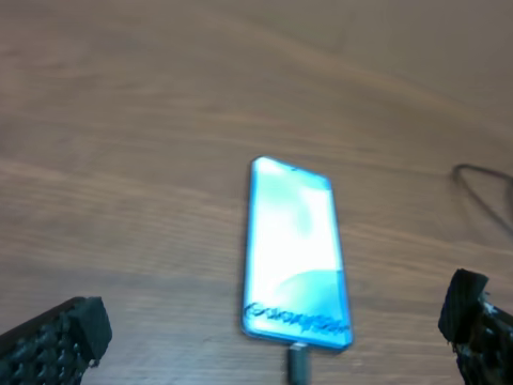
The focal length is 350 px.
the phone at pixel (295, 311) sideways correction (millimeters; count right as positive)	+21
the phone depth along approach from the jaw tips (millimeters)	95
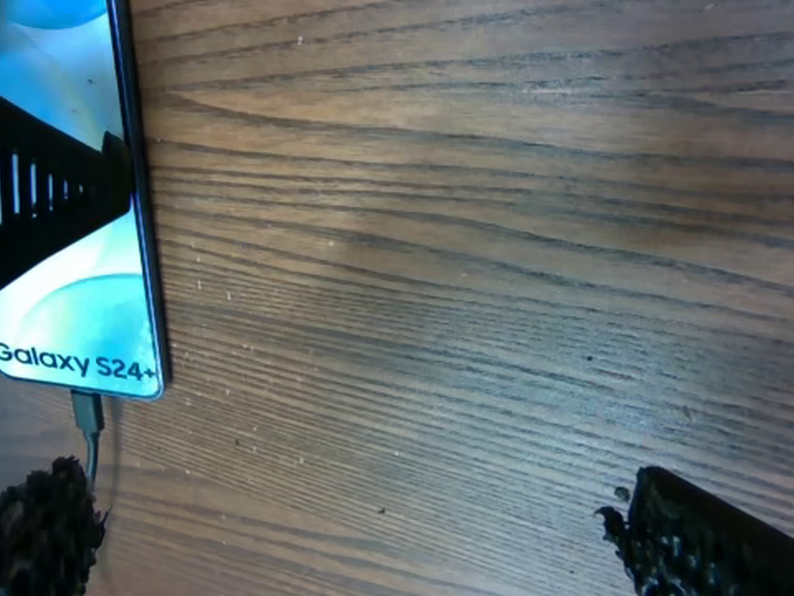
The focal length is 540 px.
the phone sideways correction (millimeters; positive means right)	-118
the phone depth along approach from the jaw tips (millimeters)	114
